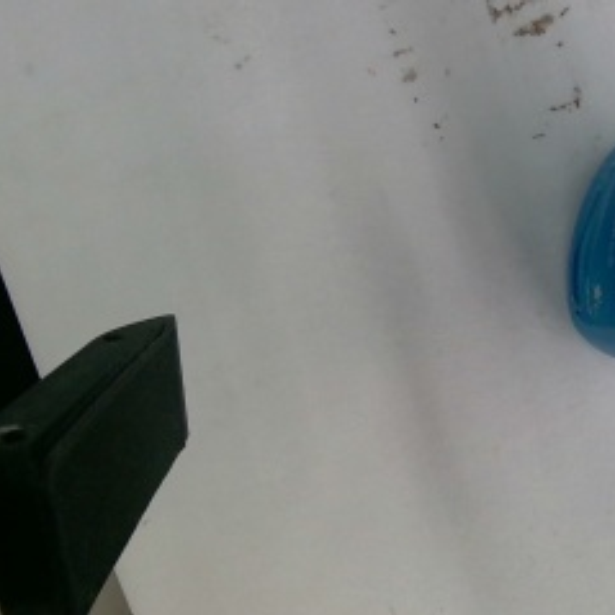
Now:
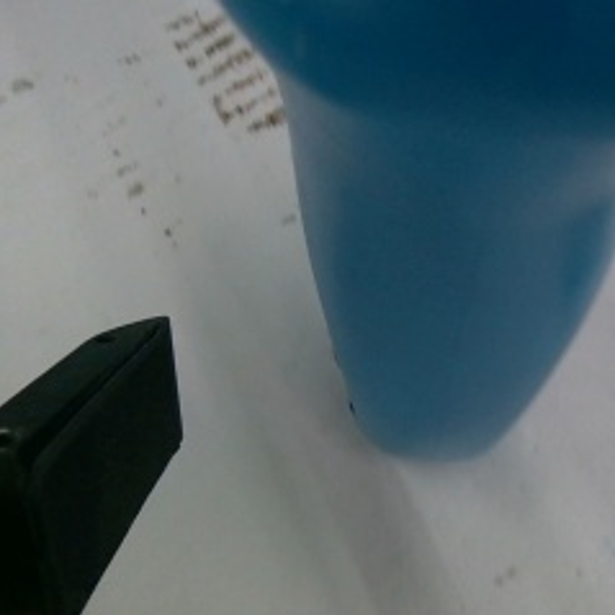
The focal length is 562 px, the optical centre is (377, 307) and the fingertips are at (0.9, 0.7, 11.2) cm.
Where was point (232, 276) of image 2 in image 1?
[486, 179]
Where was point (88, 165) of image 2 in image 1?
[367, 40]
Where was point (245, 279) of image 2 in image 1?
[497, 183]
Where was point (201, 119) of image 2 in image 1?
[473, 12]
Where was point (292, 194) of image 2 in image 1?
[546, 111]
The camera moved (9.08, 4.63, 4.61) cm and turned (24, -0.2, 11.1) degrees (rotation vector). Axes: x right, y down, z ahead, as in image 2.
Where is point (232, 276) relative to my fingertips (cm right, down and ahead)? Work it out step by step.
Match in image 1: (486, 179)
Lens distortion: small
Without the rotation = (486, 179) rotated by (-24, 0.2, -11.1) degrees = (483, 398)
Disparity in x = 483 − 232 = 251 px
Pixels from centre = 483 − 377 = 106 px
Depth = (focal length × move right − pixels from centre × move ahead) / disparity = (562 × 9.08 − 106 × 4.61) / 251 = (5102.96 − 488.66) / 251 = 4614.3 / 251 = 18.4 cm
Right of the camera = (x − centre x) × depth / focal length = (232 − 377) × 18.4 / 562 = -4.7 cm
Down from the camera = (y − centre y) × depth / focal length = (276 − 307) × 18.4 / 562 = -1.0 cm
From the fingertips = (right, down, depth) − fingertips = (-4.7, -1.0, 18.4) − (0.9, 0.7, 11.2) = (-5.6, -1.7, 7.2) cm
Would the fingertips close on that exact spot? no
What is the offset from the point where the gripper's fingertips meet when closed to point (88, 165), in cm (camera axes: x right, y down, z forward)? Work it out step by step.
Match in image 1: (367, 40)
Lens distortion: small
Without the rotation = (367, 40) rotated by (-24, 0.2, -11.1) degrees = (345, 298)
Disparity in x = 345 − 88 = 257 px
Pixels from centre = 345 − 377 = -32 px
Depth = (focal length × move right − pixels from centre × move ahead) / disparity = (562 × 9.08 − (-32) × 4.61) / 257 = (5102.96 − (-147.52)) / 257 = 5250.48 / 257 = 20.4 cm
Right of the camera = (x − centre x) × depth / focal length = (88 − 377) × 20.4 / 562 = -10.5 cm
Down from the camera = (y − centre y) × depth / focal length = (165 − 307) × 20.4 / 562 = -5.2 cm
From the fingertips = (right, down, depth) − fingertips = (-10.5, -5.2, 20.4) − (0.9, 0.7, 11.2) = (-11.4, -5.9, 9.2) cm
Would the fingertips close on that exact spot? no
